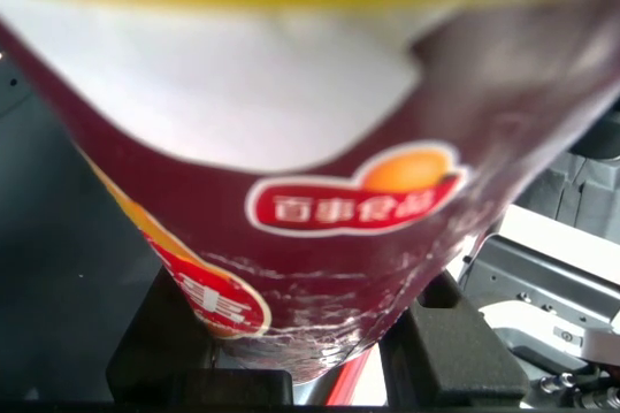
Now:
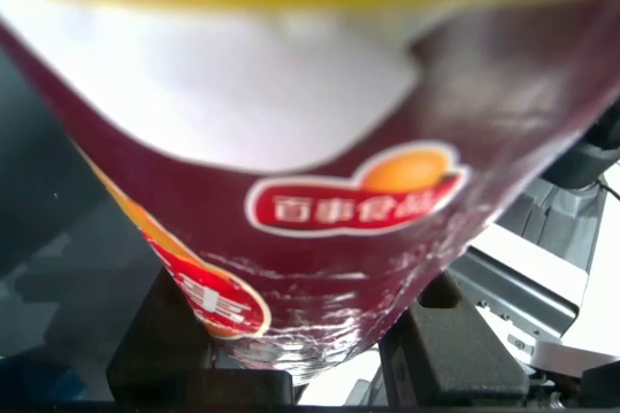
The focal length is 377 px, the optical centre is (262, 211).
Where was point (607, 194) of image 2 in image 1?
out of view
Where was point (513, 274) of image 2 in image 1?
[552, 261]
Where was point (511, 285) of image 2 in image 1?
[551, 273]
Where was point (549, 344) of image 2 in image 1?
[598, 333]
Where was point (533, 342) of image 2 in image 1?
[581, 332]
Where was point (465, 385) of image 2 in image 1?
on the gripper
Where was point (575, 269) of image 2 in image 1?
[619, 248]
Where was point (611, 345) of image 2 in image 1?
out of view
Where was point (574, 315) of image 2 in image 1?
out of view
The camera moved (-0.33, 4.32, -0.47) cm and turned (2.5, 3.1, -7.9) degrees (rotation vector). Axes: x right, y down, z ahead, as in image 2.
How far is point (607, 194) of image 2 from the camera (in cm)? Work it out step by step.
Same point in image 1: out of view, so can't triangulate
Depth by eye: about 49.8 cm
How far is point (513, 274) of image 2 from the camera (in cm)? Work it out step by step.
Same point in image 1: (552, 261)
Lens distortion: small
With the camera's turn undone = (552, 261) rotated by (-2.5, -3.1, 7.9) degrees = (513, 313)
Parallax in y = 313 - 274 = 39 px
Pixels from centre = 313 - 211 = 102 px
Depth = (focal length * move down - pixels from centre * move ahead) / parallax = (377 * 4.32 - 102 * (-0.47)) / 39 = (1628.64 - (-47.94)) / 39 = 1676.58 / 39 = 43.0 cm
